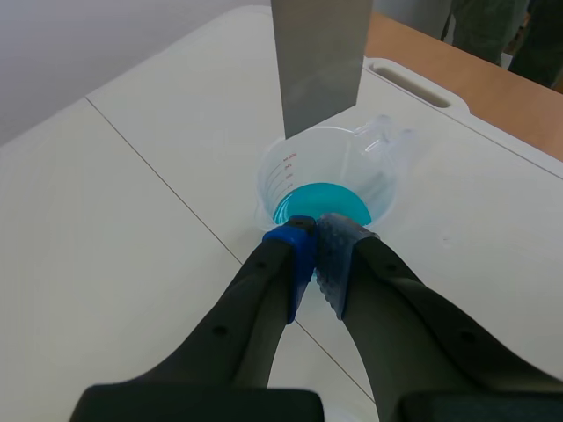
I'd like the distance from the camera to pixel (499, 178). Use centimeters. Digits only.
31.3
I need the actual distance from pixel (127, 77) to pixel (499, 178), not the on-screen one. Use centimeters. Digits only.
44.6
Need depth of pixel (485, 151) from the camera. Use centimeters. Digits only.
33.0
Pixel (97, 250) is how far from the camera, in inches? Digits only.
12.7
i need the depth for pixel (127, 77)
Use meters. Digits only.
0.444
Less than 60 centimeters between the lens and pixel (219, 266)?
Yes
